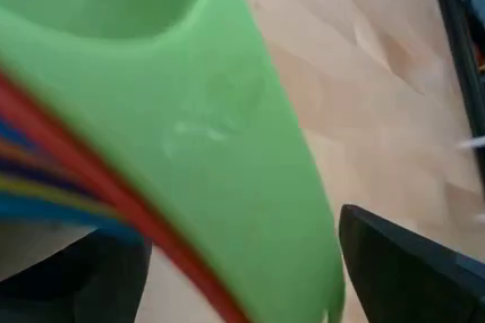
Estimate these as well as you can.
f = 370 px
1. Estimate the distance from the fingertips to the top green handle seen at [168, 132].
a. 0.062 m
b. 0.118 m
a. 0.062 m
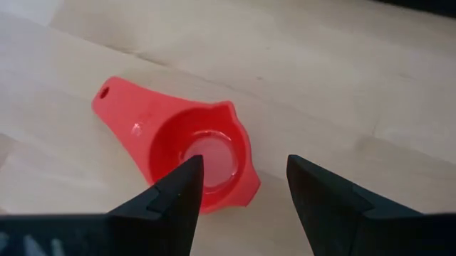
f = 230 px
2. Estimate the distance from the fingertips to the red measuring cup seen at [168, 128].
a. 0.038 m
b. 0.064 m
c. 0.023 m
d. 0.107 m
b. 0.064 m
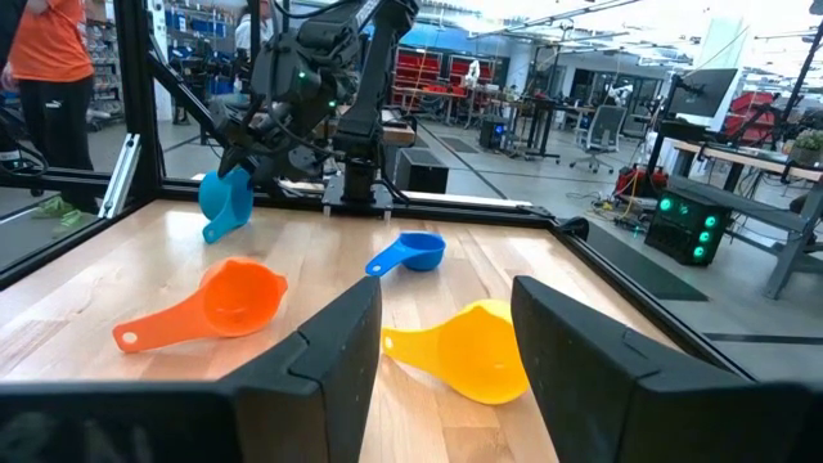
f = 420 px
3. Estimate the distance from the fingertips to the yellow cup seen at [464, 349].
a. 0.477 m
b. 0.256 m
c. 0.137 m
b. 0.256 m
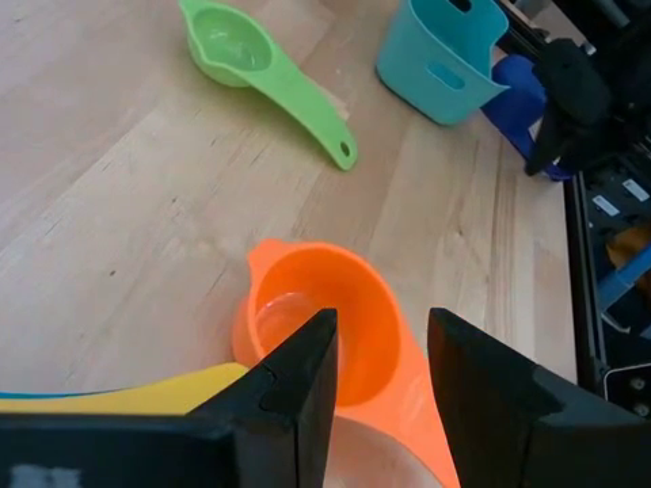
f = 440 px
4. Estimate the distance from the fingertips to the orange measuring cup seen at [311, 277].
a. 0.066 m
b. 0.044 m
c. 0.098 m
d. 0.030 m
c. 0.098 m
